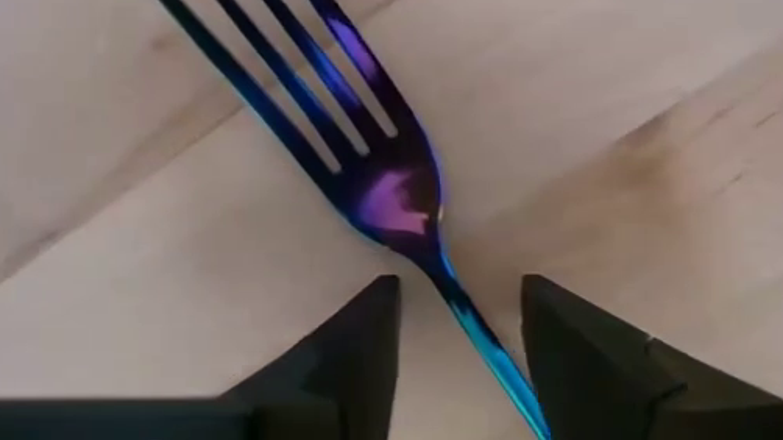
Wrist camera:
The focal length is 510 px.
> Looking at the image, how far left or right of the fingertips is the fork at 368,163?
Left: 0.02 metres.
